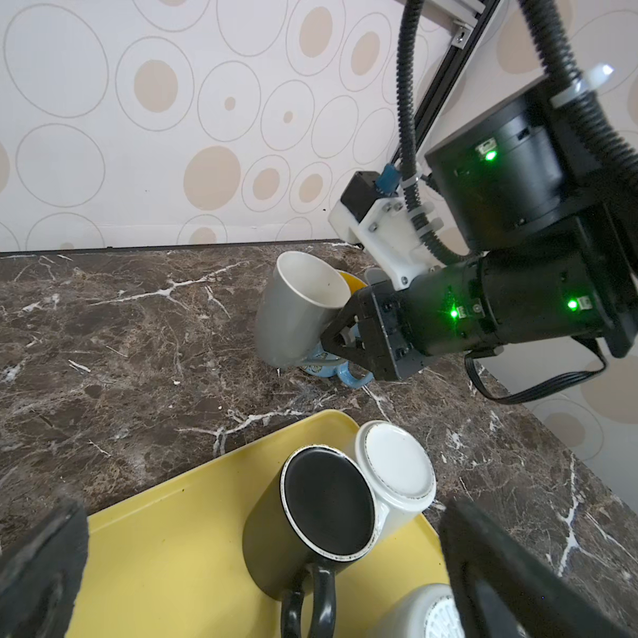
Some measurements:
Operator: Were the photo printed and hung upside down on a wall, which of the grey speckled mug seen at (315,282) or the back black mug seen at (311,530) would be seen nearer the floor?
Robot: The grey speckled mug
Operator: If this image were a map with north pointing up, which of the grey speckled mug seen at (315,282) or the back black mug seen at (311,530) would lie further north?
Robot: The grey speckled mug
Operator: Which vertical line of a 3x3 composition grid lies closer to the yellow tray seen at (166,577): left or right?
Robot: Left
